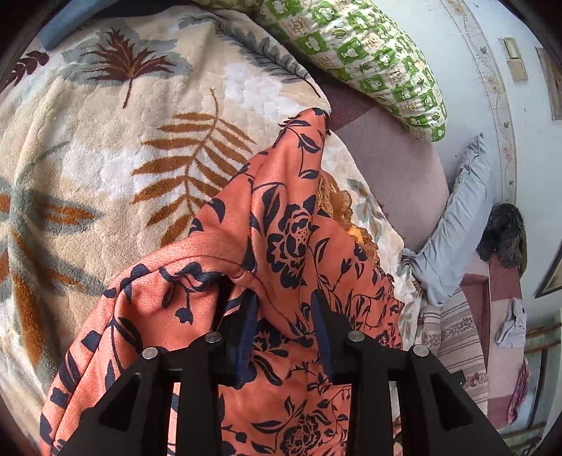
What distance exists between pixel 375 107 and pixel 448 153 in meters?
0.56

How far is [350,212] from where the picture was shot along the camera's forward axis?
0.35 meters

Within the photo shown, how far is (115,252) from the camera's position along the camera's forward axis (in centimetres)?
12.0

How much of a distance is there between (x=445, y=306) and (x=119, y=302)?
1.24m

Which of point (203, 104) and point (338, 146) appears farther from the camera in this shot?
point (338, 146)

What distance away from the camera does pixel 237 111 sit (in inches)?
9.11

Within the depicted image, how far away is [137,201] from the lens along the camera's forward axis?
0.14 m

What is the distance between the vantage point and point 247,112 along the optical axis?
24.3 centimetres

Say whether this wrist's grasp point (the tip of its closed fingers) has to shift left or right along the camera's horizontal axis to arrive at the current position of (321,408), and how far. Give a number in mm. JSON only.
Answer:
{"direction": "right", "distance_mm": 53}

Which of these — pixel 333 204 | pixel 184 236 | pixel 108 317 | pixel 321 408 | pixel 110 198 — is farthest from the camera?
pixel 333 204

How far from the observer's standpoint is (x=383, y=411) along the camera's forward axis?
4.4 cm

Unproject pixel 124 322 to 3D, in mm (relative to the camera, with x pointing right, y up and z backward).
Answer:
(-89, -48, -94)

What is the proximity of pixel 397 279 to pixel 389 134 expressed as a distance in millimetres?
385

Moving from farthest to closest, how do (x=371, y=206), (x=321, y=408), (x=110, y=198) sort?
(x=371, y=206) > (x=321, y=408) > (x=110, y=198)

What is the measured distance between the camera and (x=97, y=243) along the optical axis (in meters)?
0.11

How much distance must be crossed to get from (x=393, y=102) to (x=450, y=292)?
2.614 feet

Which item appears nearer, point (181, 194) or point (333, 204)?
point (181, 194)

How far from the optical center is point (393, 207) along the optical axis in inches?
22.88

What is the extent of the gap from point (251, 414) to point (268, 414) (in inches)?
0.82

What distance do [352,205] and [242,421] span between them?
1.305 ft

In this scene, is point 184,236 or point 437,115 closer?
point 184,236

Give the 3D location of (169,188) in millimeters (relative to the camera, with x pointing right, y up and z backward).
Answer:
(-91, 40, -159)

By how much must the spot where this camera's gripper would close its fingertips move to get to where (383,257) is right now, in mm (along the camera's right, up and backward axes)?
(250, -13, -370)

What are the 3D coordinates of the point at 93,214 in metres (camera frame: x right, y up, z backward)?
(-0.132, 0.016, -0.111)

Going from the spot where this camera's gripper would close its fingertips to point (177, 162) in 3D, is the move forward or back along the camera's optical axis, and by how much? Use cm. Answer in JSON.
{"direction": "forward", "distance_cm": 3.7}

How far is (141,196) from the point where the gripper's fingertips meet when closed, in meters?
0.12

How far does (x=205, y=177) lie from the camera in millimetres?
186
